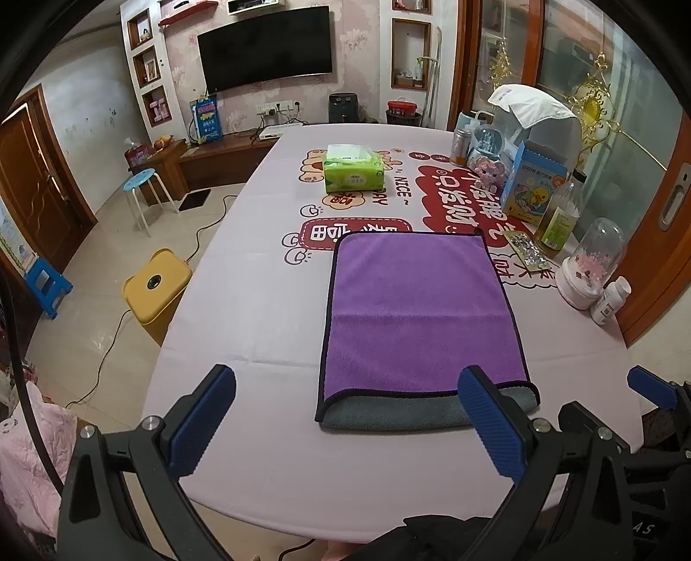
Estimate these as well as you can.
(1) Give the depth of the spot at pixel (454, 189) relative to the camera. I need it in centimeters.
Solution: The depth is 59.0 cm.
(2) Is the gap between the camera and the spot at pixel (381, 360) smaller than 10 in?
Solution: no
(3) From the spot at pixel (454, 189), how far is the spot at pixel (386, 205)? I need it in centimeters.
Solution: roughly 20.4 cm
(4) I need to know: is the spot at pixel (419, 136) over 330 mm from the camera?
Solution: yes
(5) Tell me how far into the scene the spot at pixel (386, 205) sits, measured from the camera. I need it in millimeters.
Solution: Somewhere near 543 mm.
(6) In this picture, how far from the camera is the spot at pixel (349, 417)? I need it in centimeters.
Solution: Approximately 28.0 cm.
